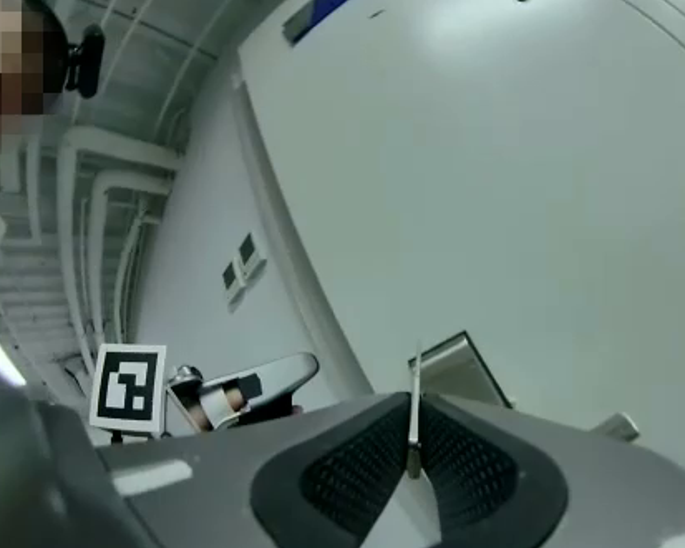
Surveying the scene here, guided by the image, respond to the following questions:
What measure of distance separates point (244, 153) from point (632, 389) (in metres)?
0.791

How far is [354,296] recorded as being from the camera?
0.956ft

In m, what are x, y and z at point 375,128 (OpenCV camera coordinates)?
(0.033, -0.178, 0.281)

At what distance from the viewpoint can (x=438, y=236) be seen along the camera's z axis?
0.762 ft

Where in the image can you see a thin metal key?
[413, 411]

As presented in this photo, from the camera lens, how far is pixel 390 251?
26.5cm

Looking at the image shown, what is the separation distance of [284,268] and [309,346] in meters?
0.148

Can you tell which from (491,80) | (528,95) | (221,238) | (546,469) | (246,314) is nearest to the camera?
(546,469)

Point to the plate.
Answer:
(463, 367)

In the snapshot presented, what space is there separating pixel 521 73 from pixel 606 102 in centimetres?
9.6

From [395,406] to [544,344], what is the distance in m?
0.175

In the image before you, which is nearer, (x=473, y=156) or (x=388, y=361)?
(x=473, y=156)

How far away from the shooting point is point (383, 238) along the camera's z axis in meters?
0.270

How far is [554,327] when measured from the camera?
0.534ft

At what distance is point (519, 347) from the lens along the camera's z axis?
0.595 ft

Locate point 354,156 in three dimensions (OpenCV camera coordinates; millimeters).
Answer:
(9, -145, 298)

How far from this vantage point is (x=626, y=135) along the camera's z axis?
0.115 m

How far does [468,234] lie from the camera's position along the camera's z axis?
0.214 metres

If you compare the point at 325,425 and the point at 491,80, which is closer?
the point at 325,425
